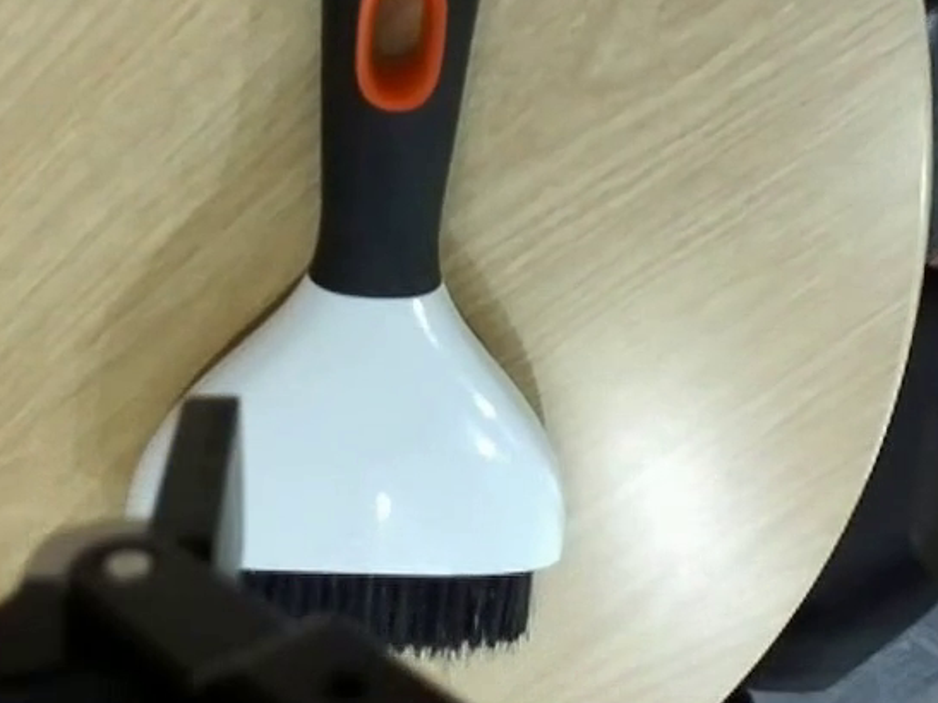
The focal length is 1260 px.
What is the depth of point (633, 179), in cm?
35.0
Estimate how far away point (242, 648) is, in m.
0.098
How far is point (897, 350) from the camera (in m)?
0.394
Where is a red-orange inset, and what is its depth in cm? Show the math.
Location: (395, 74)
Opposite edges: (357, 31), (444, 40)
Span in the image = √((444 - 357)² + (40 - 31)²) = 87 px
Physical span ≈ 2.1 cm
Depth = focal length · physical span / span in the image = 1260 · 2.1 / 87 = 30.4 cm
